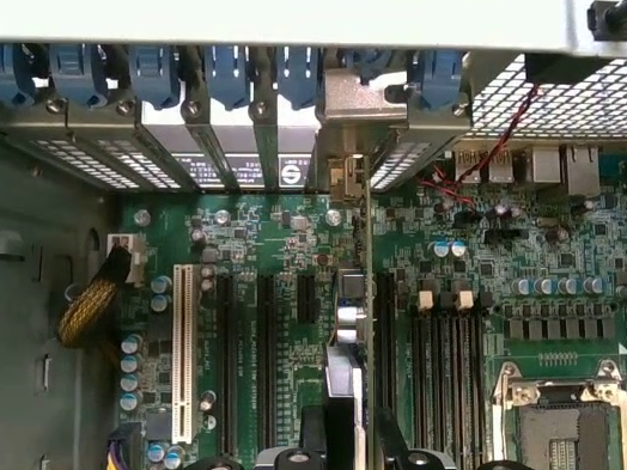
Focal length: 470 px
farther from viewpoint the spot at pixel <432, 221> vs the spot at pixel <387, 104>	The spot at pixel <432, 221>
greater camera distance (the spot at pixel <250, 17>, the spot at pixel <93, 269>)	The spot at pixel <93, 269>
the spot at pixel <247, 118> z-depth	145mm
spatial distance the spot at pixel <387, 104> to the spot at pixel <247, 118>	43mm
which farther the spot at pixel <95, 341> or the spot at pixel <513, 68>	The spot at pixel <95, 341>
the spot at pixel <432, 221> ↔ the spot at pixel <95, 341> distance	181mm
